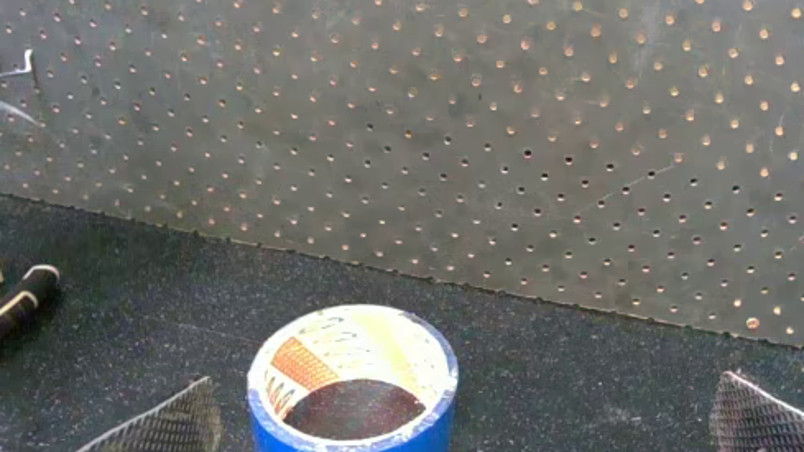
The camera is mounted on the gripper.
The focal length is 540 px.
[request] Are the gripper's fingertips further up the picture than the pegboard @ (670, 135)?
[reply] no
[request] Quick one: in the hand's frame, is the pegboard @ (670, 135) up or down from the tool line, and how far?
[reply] down 1.4 inches
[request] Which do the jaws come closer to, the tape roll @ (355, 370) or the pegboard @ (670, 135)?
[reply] the tape roll
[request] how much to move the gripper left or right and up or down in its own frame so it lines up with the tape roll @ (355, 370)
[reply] left 2.4 inches, down 5.2 inches
